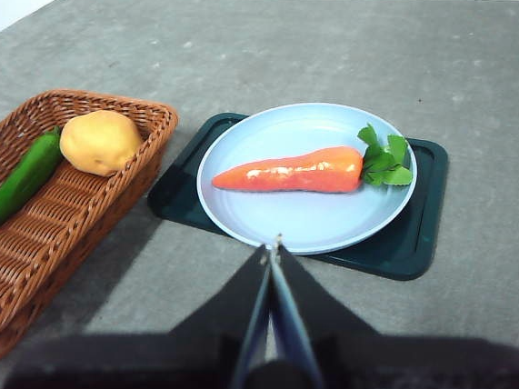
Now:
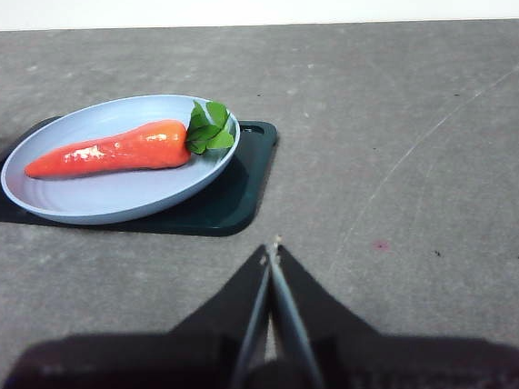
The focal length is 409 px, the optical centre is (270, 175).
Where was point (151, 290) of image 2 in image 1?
hidden
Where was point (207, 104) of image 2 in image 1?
[388, 138]
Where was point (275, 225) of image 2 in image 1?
[454, 277]
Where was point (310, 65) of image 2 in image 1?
[476, 62]
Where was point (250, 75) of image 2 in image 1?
[408, 71]
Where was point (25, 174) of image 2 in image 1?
[212, 184]
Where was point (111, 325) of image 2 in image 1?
hidden
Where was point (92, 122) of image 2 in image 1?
[262, 129]
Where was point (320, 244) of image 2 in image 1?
[505, 309]
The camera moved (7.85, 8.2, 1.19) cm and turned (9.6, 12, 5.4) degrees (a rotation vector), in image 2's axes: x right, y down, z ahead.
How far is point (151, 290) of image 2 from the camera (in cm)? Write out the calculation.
Same point in image 1: hidden, so can't triangulate
Depth ~ 26.7 cm
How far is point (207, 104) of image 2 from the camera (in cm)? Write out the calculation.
Same point in image 1: (388, 138)
Lens distortion: small
Without the rotation = (388, 138) rotated by (-9.6, -12, -5.4) degrees = (298, 200)
Disparity in y = 200 - 104 = 96 px
Pixels from centre = 200 - 175 = 25 px
Depth = (focal length * move down - pixels from centre * move ahead) / disparity = (409 * 8.2 - 25 * 1.19) / 96 = (3353.8 - 29.75) / 96 = 3324.05 / 96 = 34.6 cm
